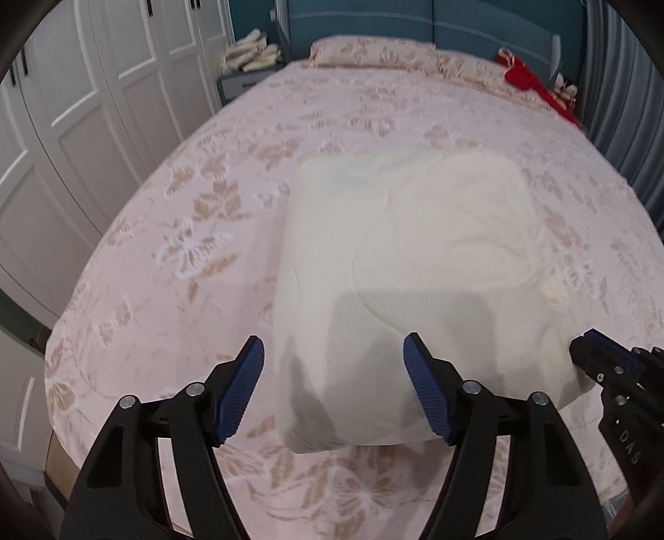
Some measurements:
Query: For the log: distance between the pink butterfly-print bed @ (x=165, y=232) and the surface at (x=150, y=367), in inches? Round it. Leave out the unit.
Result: 8
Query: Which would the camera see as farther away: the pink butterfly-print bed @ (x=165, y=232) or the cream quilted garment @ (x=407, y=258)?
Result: pink butterfly-print bed
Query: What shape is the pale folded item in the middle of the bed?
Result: It is roughly rectangular with rounded corners.
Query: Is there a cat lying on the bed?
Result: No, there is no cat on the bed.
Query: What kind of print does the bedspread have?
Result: Butterflies and leafy flowers
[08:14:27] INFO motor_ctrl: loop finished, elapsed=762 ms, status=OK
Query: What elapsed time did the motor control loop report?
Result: 762 ms
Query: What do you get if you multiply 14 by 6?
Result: Multiplying 14 by 6 gives 84.
